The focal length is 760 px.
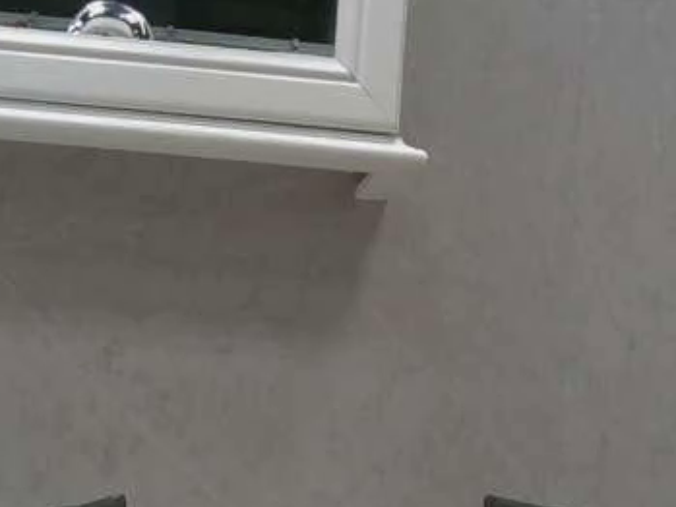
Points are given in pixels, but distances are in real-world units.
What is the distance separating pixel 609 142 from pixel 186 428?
445 millimetres

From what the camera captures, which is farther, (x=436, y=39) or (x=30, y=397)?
(x=436, y=39)

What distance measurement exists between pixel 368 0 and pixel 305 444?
1.142 feet

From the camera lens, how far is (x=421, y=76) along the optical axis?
26.88 inches

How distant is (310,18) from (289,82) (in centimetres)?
6.7

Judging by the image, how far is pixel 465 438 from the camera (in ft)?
2.12

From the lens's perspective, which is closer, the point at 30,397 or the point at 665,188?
the point at 30,397

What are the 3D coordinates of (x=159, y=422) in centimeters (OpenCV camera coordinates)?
(-14.9, 14.1, 61.0)

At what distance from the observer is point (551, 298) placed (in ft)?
2.21

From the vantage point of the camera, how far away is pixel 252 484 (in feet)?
2.02

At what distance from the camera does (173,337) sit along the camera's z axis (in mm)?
621

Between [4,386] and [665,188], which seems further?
[665,188]

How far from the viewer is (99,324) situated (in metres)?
0.61

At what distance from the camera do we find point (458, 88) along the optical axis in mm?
686

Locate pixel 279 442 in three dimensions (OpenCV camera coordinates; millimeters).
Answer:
(-49, 159, 622)

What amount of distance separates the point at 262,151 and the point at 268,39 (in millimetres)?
93

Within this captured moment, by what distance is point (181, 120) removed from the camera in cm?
53.5

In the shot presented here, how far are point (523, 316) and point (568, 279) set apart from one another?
0.05 metres

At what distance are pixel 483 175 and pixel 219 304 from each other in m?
0.25

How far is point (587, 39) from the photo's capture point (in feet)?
2.33

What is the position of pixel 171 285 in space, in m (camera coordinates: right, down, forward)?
(-0.140, 0.027, 0.626)
